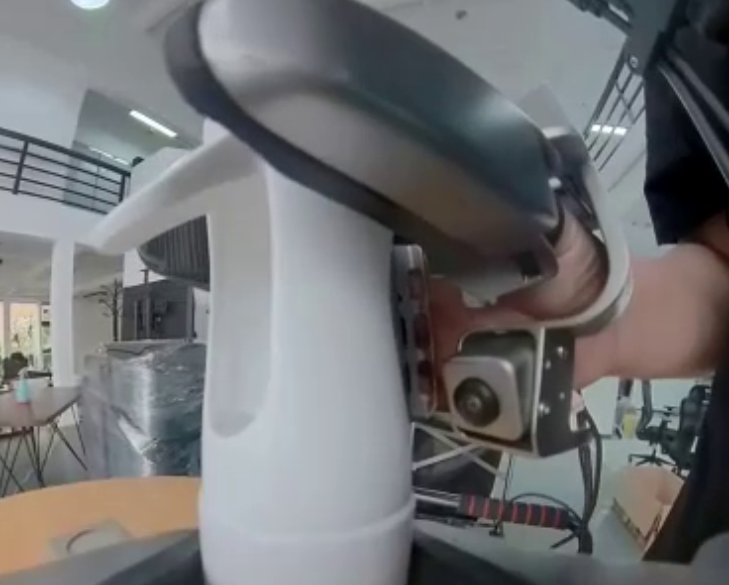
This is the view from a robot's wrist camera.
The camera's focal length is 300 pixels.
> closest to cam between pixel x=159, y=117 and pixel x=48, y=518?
The closer one is pixel x=48, y=518.
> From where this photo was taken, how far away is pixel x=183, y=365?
Roughly 1.38 m.
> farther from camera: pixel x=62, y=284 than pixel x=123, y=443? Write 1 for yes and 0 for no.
1
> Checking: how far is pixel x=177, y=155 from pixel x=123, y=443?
That's roughly 4.70 m.
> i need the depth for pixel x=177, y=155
4.23 m, roughly.
